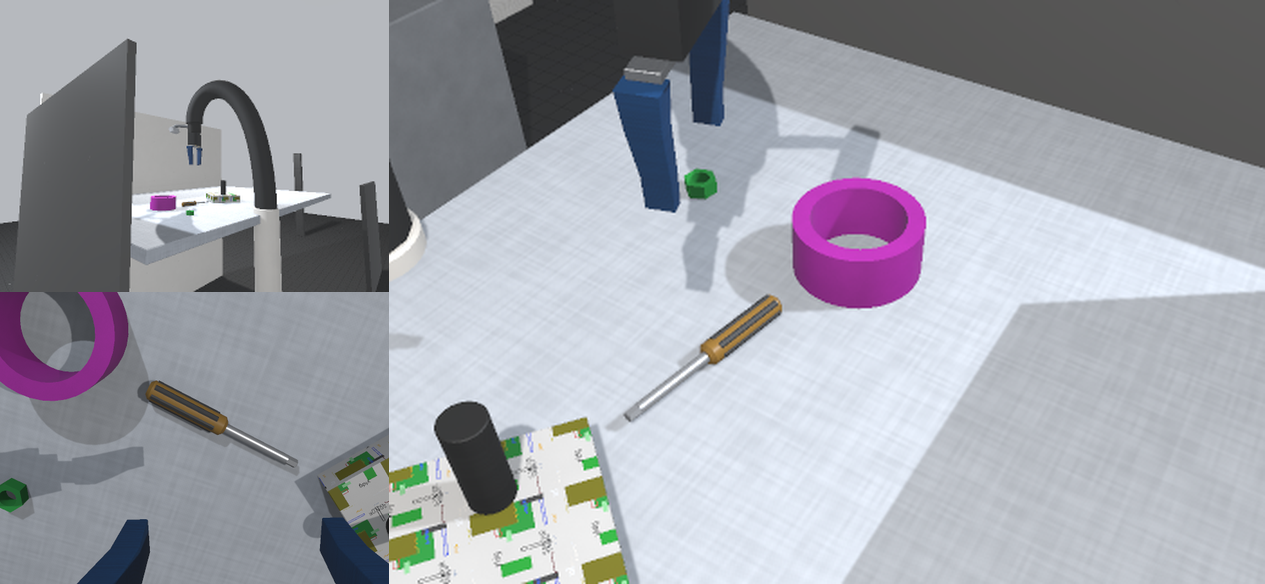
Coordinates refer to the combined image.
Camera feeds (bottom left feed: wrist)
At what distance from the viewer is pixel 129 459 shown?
358 millimetres

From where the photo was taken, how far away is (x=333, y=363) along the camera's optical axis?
320mm

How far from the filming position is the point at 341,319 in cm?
30.8

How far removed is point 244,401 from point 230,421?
0.022 m

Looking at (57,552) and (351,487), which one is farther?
(57,552)

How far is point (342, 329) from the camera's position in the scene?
31.1 cm

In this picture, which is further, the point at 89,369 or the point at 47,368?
the point at 47,368

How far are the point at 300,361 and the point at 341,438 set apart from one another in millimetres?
81

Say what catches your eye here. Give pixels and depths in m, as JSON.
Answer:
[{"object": "nut", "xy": [8, 501], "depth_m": 0.370}, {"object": "screwdriver", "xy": [207, 418], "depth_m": 0.322}]

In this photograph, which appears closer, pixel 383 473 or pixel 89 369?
pixel 89 369

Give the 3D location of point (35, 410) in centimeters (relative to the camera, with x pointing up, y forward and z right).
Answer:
(2.5, 34.5, -14.1)

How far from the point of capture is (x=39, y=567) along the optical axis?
40.2cm

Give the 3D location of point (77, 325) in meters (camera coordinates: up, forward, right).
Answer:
(0.093, 0.319, -0.097)

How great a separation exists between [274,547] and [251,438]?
123 mm

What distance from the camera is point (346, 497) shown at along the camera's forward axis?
32.3cm

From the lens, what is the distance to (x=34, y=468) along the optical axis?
0.365 metres

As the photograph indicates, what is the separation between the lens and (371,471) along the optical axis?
31.4cm

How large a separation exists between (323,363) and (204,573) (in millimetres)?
237
